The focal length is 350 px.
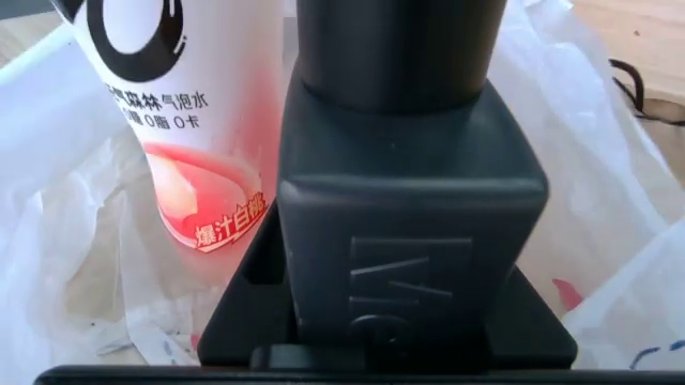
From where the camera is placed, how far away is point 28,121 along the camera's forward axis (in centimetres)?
15.0

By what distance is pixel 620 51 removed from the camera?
322mm

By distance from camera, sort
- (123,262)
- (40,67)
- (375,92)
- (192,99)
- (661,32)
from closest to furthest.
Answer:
1. (375,92)
2. (192,99)
3. (40,67)
4. (123,262)
5. (661,32)

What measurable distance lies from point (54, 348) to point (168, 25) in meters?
0.141

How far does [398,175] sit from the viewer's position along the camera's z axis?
4.7 centimetres

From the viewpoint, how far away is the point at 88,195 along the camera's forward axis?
0.610 feet

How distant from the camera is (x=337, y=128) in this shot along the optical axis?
0.053 m

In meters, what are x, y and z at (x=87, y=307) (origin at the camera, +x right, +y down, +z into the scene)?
(-0.115, 0.052, 0.158)

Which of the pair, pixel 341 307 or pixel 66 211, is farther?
pixel 66 211

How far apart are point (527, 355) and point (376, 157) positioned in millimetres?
49

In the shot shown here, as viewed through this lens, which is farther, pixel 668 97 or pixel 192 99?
pixel 668 97

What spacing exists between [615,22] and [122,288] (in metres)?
0.432

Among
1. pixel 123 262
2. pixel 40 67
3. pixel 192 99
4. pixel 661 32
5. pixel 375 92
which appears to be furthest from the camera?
pixel 661 32

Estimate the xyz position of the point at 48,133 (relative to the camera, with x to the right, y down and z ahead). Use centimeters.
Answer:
(-13.1, -2.7, 15.6)

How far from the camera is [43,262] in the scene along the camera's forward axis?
0.526 ft

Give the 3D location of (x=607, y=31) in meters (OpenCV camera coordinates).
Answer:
(0.247, -0.149, 0.319)

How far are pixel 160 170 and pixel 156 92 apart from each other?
3.2cm

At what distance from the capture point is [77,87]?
151mm

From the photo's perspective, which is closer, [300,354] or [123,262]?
[300,354]

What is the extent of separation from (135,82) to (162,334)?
115mm

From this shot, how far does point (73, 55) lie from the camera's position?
0.143 meters

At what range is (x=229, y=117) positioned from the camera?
0.103 m

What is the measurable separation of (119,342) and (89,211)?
0.243ft
